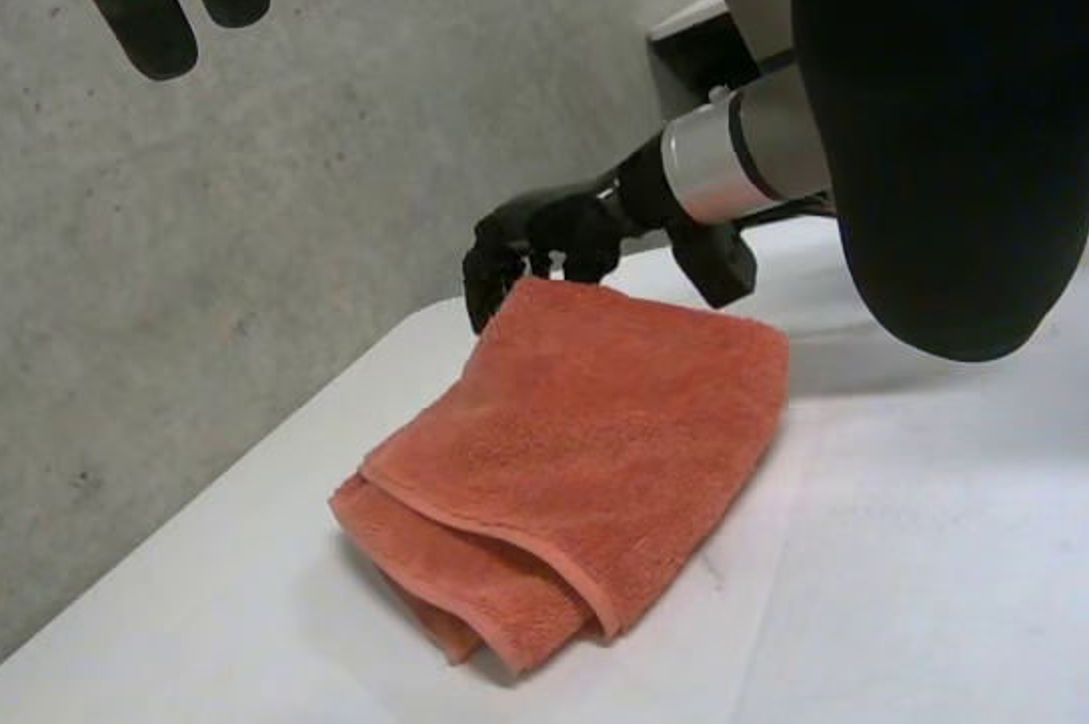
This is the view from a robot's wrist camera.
Checking: how far is the towel located at column 541, row 503 from my camera right now (cm)?

Close to 36.8 centimetres.

I'm wondering whether the towel located at column 541, row 503 is less wide than 34 centimetres. Write 1 for yes and 0 for no.

1

